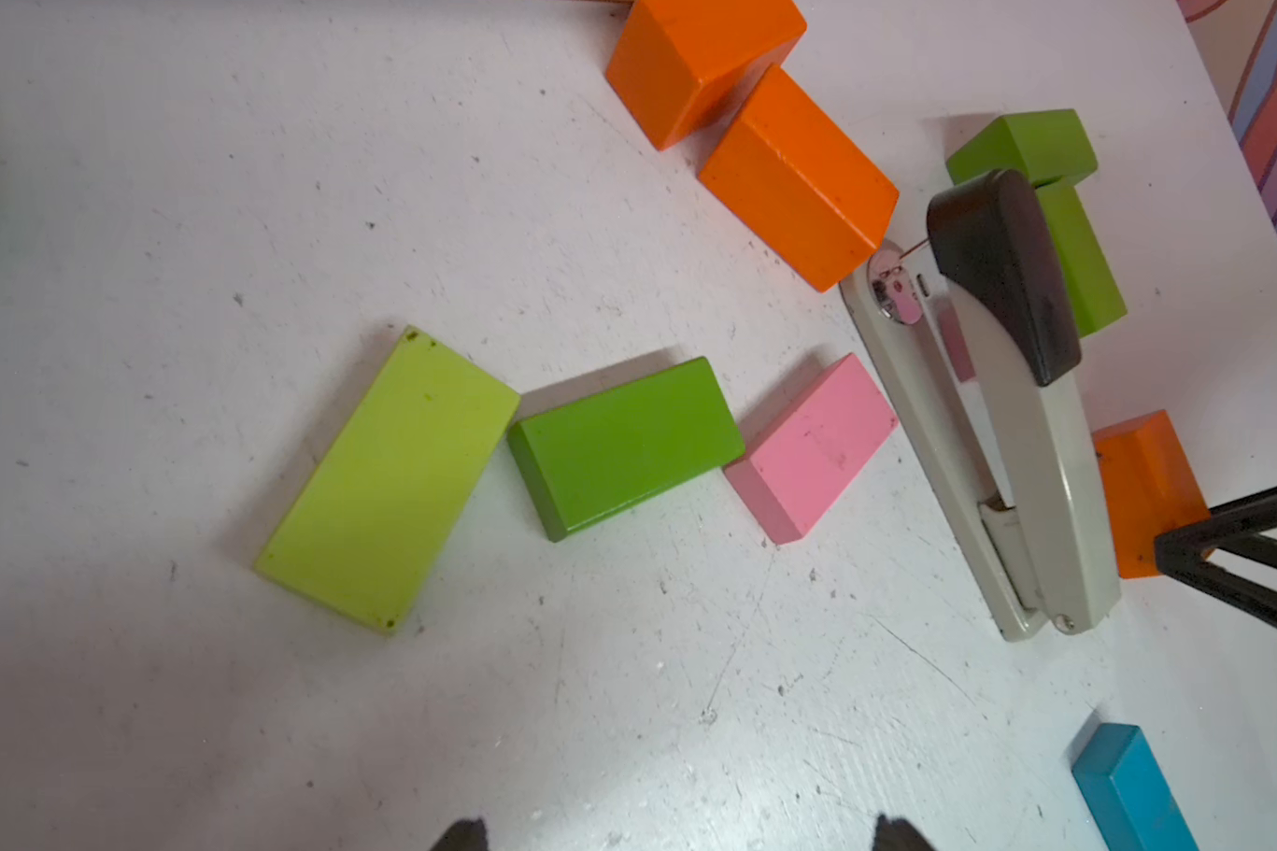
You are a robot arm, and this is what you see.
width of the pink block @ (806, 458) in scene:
0.030 m
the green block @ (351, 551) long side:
0.058 m
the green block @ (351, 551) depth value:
0.130 m
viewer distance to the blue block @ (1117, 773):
0.228 m
